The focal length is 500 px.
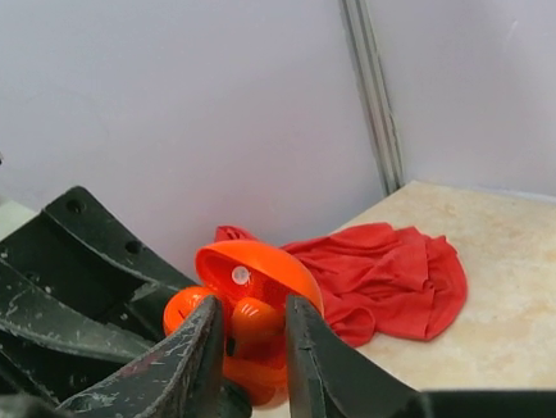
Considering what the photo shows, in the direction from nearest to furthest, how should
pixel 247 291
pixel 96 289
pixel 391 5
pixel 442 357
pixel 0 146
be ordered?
pixel 247 291 → pixel 96 289 → pixel 442 357 → pixel 0 146 → pixel 391 5

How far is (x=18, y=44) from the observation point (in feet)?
1.950

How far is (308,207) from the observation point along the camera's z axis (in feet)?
2.855

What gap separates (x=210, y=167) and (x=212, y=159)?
0.012 meters

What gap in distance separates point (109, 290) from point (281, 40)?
0.656 metres

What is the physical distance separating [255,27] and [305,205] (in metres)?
0.296

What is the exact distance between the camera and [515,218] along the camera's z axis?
2.352 feet

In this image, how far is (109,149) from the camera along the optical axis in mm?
670

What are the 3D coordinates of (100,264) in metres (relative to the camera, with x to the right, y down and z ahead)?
(-0.073, 0.023, 0.205)

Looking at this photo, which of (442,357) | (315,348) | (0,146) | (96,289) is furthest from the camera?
(0,146)

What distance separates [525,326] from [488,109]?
35.3 cm

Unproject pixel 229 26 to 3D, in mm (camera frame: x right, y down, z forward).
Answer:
(-70, -264, 741)

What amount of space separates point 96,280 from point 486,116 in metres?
0.689

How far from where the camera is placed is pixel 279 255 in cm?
15.6

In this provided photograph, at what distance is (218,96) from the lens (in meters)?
0.748

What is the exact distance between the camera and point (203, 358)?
0.345 ft

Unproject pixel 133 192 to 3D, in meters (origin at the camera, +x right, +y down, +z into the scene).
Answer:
(-0.201, -0.022, 0.697)

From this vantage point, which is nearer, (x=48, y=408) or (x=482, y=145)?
(x=48, y=408)

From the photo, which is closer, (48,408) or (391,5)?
(48,408)

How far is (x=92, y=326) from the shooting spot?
0.579 feet

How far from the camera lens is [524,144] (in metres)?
0.725

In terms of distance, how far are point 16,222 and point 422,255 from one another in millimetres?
540

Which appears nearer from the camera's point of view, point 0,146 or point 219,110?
point 0,146
